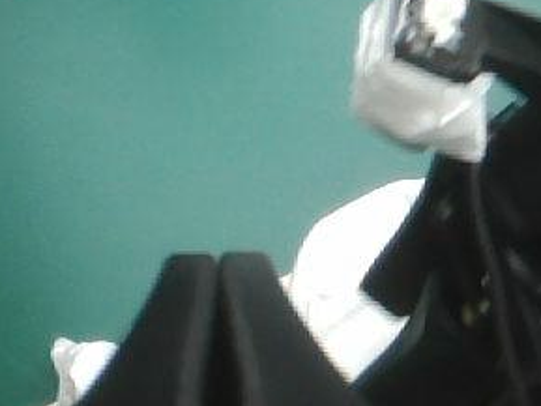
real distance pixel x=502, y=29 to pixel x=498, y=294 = 9.1 centimetres.
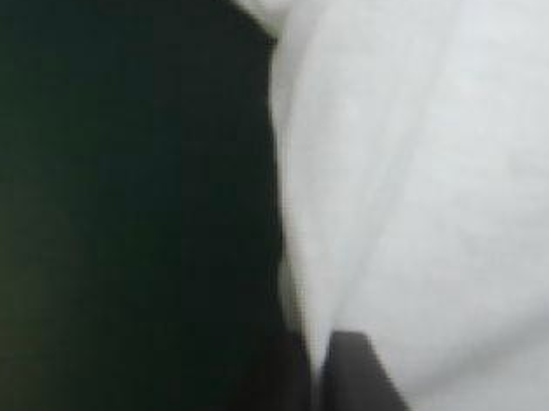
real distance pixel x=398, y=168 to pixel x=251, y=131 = 2.8 centimetres.
